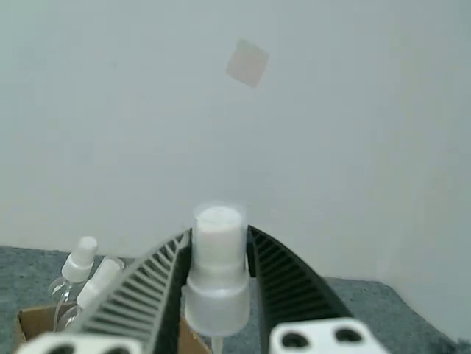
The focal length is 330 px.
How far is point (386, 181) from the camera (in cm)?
73.4
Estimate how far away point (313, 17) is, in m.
0.535
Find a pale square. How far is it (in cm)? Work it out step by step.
Location: (246, 63)
Endpoints: (239, 80), (256, 46)
Apparent span = √((256 − 239)² + (80 − 46)²) = 38 px
Physical span ≈ 5.8 cm
Depth = focal length × physical span ÷ apparent span = 330 × 5.8 ÷ 38 = 50.4 cm
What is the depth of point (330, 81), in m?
0.591
